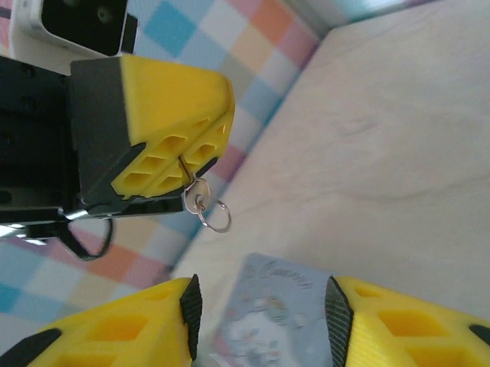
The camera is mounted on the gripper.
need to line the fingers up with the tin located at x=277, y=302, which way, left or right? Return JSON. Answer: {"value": "right"}
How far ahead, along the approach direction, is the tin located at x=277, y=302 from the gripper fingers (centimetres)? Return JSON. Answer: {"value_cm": 17.6}
